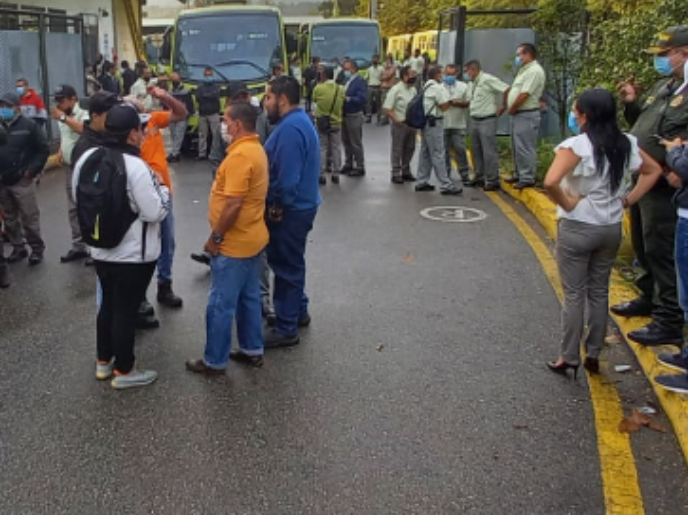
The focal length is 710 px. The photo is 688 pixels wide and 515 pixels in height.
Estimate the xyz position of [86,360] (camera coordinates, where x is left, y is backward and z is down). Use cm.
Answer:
(160, -426, 64)

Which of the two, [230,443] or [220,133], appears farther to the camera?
[220,133]

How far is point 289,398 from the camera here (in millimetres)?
3931

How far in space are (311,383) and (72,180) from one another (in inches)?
69.0

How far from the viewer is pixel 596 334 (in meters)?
4.27

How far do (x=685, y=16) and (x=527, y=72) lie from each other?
5.31 ft

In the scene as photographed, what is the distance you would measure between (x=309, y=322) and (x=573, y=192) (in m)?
1.90

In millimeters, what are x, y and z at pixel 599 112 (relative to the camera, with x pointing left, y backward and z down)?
(-1242, -3814, -744)

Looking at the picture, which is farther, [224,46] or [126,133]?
[224,46]

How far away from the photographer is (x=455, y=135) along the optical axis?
9310mm

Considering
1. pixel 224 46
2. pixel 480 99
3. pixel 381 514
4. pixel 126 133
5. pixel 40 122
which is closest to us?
pixel 381 514

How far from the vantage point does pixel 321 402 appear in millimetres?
3912

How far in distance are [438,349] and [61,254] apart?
3.75 meters

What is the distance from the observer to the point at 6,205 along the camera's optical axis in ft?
20.1

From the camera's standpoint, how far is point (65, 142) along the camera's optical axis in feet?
22.1

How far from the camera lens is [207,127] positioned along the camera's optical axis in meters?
11.4

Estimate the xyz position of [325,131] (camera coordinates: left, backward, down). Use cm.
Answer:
(31, -1020, -183)

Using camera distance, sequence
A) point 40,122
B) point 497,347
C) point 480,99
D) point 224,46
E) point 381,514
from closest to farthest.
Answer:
point 381,514, point 497,347, point 40,122, point 480,99, point 224,46

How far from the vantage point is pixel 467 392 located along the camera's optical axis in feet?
13.3

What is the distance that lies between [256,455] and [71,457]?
0.87 metres

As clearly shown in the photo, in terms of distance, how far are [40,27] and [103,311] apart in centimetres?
944

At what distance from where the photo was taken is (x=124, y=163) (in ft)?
11.8

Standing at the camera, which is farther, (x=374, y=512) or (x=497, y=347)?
(x=497, y=347)
